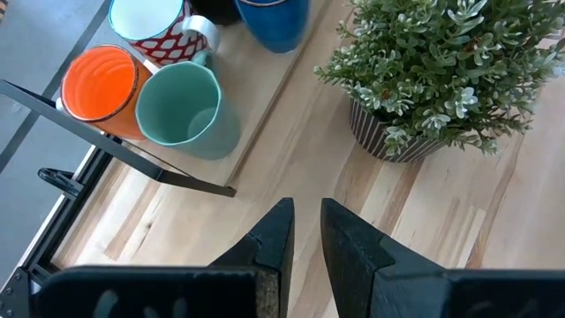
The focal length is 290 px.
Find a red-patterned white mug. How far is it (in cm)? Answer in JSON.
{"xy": [169, 34], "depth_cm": 29.4}
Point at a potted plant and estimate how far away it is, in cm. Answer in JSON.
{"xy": [442, 70], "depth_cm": 19.3}
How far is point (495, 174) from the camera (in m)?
0.350
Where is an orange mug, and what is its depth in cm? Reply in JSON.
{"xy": [107, 75], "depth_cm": 30.7}
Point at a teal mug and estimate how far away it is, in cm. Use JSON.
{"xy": [185, 114], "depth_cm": 34.8}
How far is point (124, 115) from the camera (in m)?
0.283
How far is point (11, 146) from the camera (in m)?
1.500
